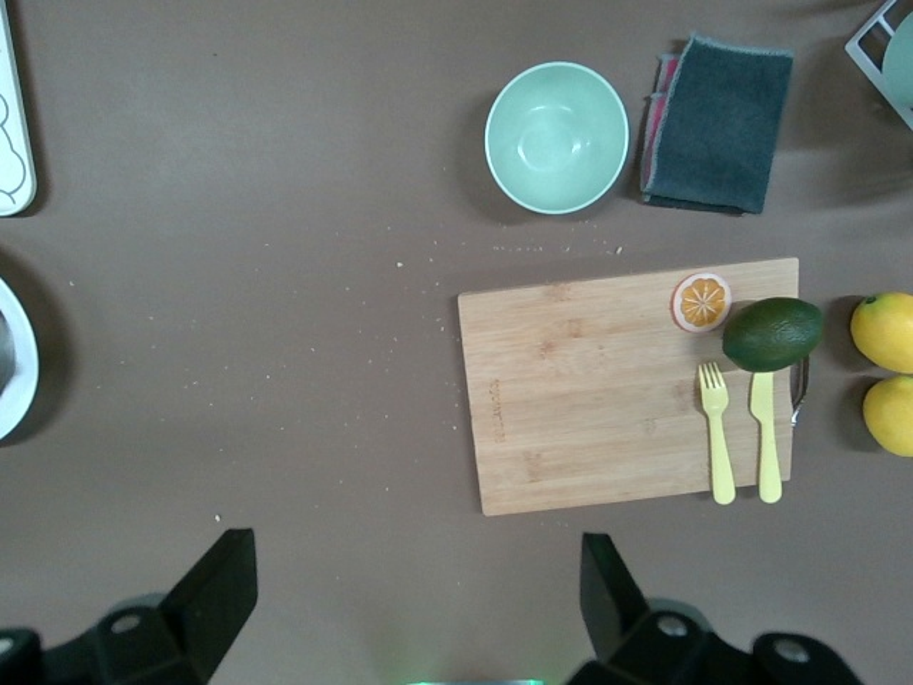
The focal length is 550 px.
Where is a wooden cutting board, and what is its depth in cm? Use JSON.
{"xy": [581, 367], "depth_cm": 54.5}
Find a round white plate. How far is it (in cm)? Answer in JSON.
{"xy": [17, 396], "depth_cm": 52.7}
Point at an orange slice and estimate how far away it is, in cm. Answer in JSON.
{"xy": [702, 298], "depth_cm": 52.6}
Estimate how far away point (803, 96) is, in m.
0.500
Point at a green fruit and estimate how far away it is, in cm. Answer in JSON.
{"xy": [775, 331], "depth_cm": 48.0}
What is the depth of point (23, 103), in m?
0.493
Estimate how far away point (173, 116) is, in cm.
49.8
